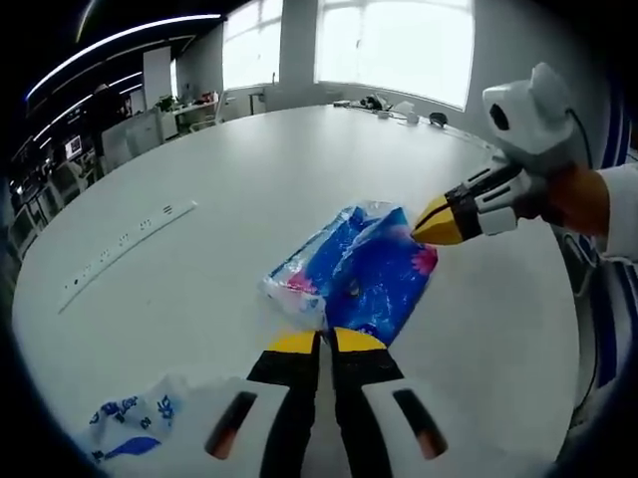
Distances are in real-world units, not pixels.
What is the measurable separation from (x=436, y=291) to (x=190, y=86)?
20.930 feet

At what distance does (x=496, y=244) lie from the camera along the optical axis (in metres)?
0.227

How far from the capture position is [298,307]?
138mm

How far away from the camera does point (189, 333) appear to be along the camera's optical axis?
0.417 ft

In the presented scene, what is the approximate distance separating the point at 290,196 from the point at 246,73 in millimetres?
3801

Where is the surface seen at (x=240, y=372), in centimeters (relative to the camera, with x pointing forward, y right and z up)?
(11.2, -5.8, -9.2)

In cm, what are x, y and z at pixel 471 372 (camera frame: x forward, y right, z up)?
(11.0, 11.4, -10.7)

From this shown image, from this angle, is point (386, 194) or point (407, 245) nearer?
point (407, 245)

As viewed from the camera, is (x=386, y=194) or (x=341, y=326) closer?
(x=341, y=326)

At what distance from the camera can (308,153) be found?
40.3 centimetres

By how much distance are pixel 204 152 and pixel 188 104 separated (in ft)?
10.450

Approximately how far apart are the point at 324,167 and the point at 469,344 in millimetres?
330

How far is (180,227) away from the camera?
0.218 meters

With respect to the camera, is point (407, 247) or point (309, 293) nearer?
point (309, 293)

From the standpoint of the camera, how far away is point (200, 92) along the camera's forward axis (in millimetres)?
3473

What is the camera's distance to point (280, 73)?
2.227 metres

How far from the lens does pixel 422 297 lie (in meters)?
0.167

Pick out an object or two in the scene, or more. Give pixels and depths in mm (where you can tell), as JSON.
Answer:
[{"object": "white table", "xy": [249, 168], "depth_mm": 342}, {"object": "blue plastic package", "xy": [364, 268], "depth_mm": 166}, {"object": "long white strip", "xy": [125, 239]}]
